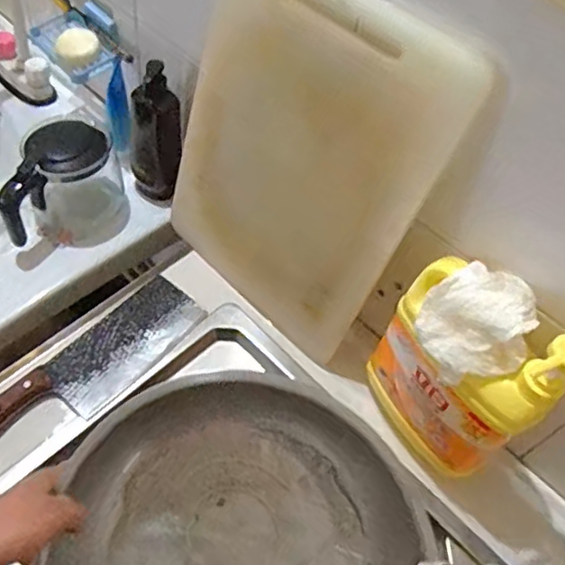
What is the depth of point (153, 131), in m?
0.774
